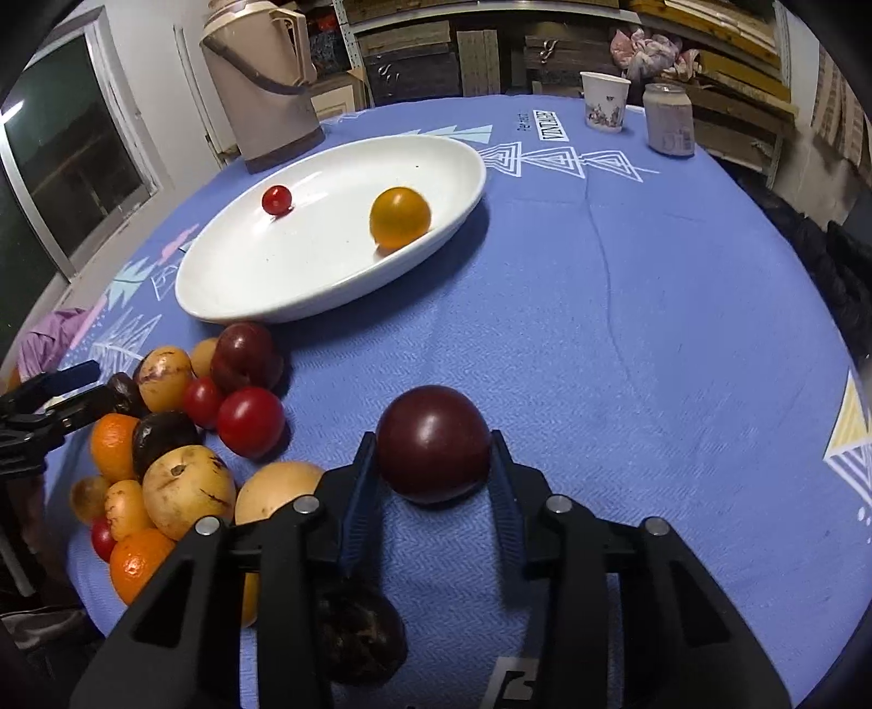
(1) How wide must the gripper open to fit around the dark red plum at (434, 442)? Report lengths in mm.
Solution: 38 millimeters
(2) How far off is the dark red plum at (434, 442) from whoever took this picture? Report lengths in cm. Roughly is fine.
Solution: 10 centimeters
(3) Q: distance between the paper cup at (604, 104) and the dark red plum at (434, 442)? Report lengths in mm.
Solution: 478 millimeters
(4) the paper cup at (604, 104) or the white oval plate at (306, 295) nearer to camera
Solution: The white oval plate
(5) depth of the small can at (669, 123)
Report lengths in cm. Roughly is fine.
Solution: 24 centimeters
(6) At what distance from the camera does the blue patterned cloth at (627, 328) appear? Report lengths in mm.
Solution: 149 millimeters
